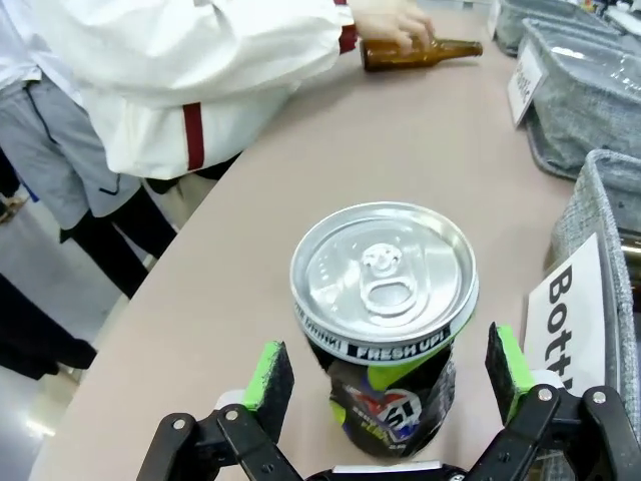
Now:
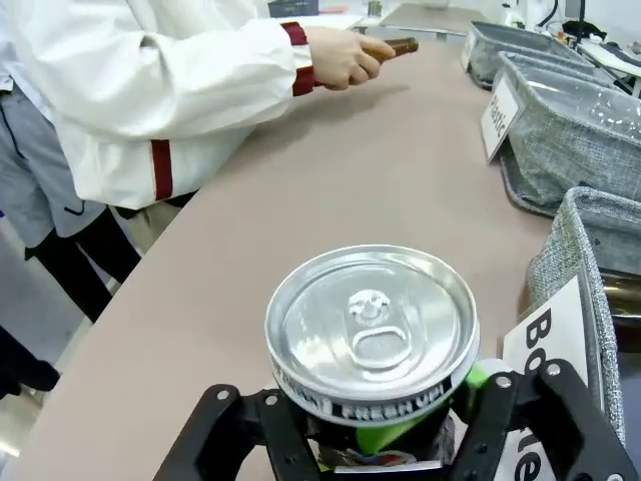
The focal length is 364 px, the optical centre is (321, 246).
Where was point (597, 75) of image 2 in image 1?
[622, 42]
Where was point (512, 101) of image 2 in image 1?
[536, 68]
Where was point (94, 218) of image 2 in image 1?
[129, 197]
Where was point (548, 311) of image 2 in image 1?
[569, 267]
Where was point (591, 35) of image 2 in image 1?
[618, 2]
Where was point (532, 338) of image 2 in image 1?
[554, 294]
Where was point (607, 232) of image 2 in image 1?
[630, 196]
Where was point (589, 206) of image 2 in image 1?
[610, 169]
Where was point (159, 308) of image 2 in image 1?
[199, 272]
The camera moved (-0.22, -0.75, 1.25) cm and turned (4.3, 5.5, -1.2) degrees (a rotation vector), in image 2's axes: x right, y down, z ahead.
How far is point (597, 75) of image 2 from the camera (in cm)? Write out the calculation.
Match in image 1: (622, 42)
Lens distortion: too large to triangulate
Estimated depth ≈ 45.1 cm
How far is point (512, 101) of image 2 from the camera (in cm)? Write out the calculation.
Match in image 1: (536, 68)
Lens distortion: too large to triangulate
Estimated depth ≈ 34.3 cm
